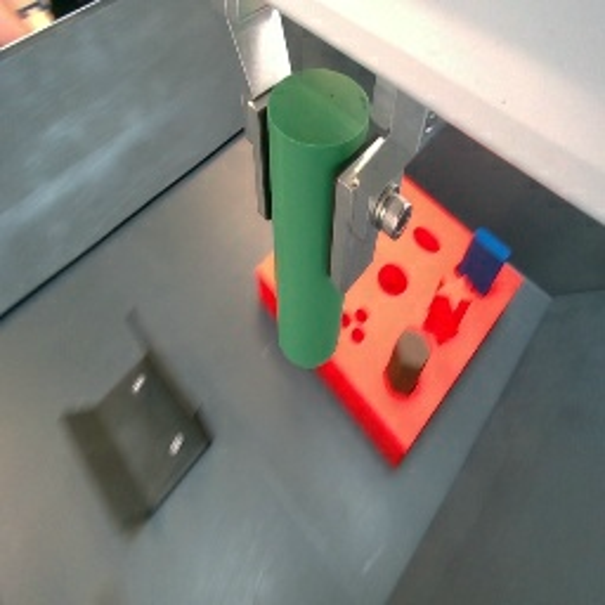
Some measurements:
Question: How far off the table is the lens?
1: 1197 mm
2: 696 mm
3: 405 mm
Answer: 3

